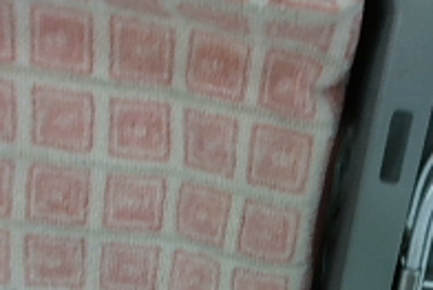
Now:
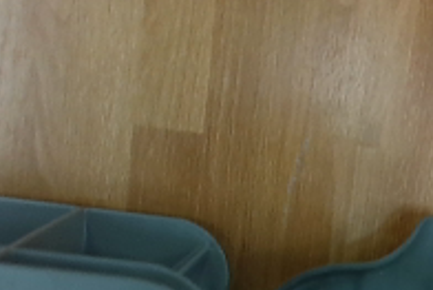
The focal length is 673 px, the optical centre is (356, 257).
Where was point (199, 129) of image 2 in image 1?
out of view
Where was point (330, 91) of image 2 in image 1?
out of view
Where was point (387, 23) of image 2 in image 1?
out of view
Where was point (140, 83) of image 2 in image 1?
out of view
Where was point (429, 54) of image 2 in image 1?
out of view
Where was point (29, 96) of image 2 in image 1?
out of view
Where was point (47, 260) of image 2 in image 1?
out of view
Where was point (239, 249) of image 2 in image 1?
out of view
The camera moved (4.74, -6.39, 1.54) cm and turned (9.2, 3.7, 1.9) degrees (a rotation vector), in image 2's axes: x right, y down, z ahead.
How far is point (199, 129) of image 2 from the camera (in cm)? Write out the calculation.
In image 1: out of view, so can't triangulate
Depth ≈ 27.7 cm
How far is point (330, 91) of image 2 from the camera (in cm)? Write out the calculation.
In image 1: out of view, so can't triangulate
Depth ≈ 28.2 cm
